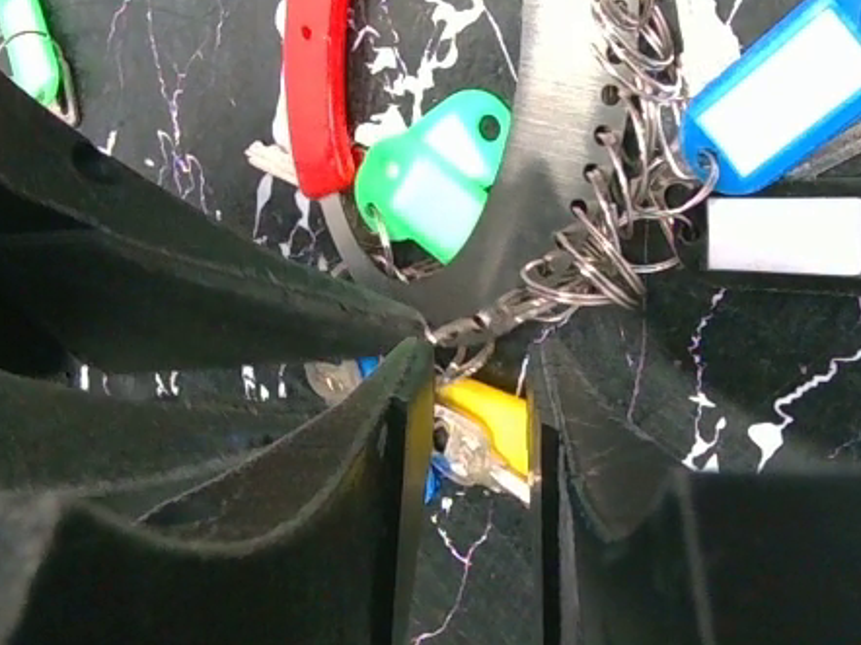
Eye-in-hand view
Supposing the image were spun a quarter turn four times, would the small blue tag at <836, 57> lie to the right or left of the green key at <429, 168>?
right

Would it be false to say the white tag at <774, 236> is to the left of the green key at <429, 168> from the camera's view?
yes

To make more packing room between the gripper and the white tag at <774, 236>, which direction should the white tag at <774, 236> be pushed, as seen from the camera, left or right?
right

